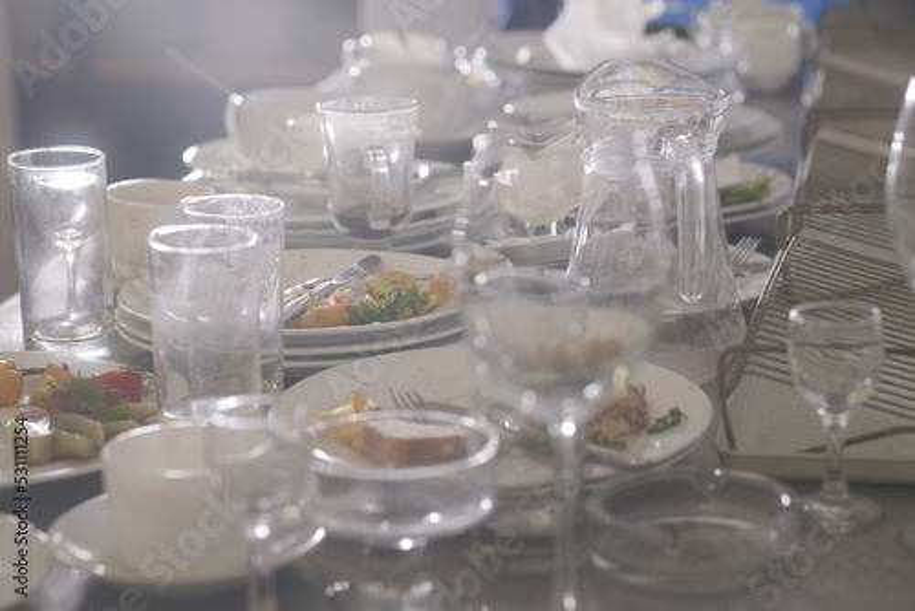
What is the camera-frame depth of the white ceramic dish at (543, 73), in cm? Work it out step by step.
Opposite edges: (484, 62), (731, 62)
Real span across the view ≈ 28.8 cm
Span in the image = 731 - 484 = 247 px
Focal length ≈ 1960 px
Depth = focal length * real span / span in the image = 1960 * 28.8 / 247 = 228.5 cm
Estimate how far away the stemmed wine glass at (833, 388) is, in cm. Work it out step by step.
Opposite edges: (835, 301), (835, 533)
Real span across the view ≈ 12.1 cm
Span in the image = 533 - 301 = 232 px
Depth = focal length * real span / span in the image = 1960 * 12.1 / 232 = 102.2 cm
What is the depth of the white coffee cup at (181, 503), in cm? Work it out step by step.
Opposite edges: (178, 422), (178, 583)
Real span across the view ≈ 7.9 cm
Span in the image = 583 - 422 = 161 px
Depth = focal length * real span / span in the image = 1960 * 7.9 / 161 = 96.2 cm
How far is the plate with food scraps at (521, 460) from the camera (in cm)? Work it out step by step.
Opposite edges: (283, 395), (705, 436)
Real span across the view ≈ 24.9 cm
Span in the image = sqrt((705 - 283)^2 + (436 - 395)^2) = 424 px
Depth = focal length * real span / span in the image = 1960 * 24.9 / 424 = 115.1 cm
